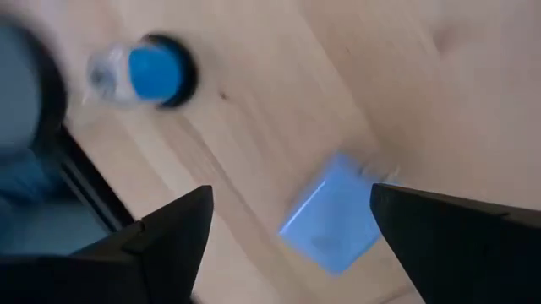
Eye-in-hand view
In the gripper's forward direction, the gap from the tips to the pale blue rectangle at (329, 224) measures 3.7 cm.
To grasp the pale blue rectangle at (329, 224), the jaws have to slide right.
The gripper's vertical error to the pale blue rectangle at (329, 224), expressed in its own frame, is 3.9 cm down.
